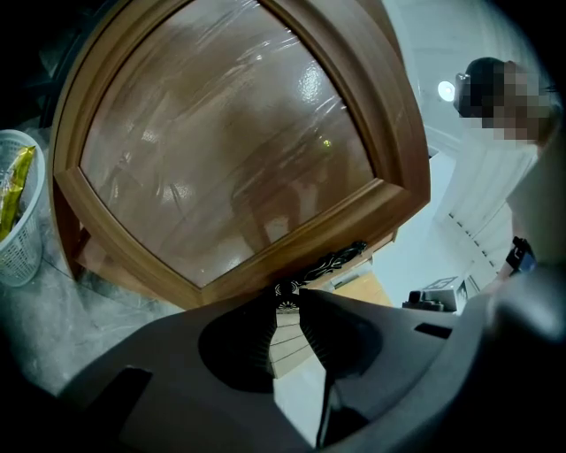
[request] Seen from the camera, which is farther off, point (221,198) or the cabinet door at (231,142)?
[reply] Point (221,198).
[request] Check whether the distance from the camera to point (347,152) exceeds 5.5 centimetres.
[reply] Yep.
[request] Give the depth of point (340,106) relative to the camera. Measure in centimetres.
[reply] 8.3 centimetres.
